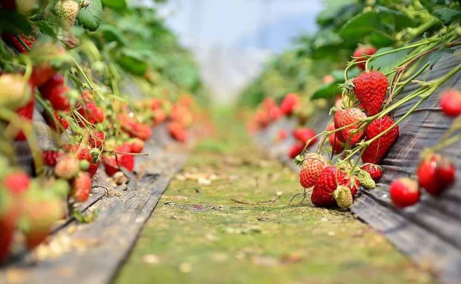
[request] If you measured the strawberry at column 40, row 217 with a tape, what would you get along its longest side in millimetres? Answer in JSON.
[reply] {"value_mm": 38}
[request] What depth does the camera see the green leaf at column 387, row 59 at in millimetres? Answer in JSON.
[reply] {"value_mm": 739}
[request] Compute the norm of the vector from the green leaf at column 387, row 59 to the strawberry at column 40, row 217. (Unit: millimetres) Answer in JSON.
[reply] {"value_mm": 432}
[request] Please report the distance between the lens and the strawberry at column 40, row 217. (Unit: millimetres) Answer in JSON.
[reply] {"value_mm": 467}
